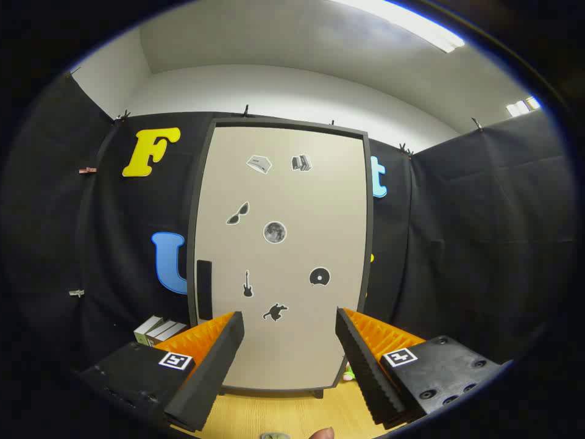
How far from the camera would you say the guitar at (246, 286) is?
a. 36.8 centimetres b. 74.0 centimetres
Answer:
a. 36.8 centimetres
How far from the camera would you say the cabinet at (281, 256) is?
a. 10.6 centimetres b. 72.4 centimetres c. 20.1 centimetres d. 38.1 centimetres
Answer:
d. 38.1 centimetres
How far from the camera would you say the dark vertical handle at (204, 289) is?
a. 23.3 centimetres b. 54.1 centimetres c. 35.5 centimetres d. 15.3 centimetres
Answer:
c. 35.5 centimetres
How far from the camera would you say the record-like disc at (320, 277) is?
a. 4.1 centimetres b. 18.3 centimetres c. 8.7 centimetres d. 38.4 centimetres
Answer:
d. 38.4 centimetres
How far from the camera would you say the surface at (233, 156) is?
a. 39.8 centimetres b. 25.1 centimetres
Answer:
a. 39.8 centimetres
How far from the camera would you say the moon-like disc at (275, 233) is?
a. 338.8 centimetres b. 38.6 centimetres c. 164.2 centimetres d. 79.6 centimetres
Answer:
b. 38.6 centimetres
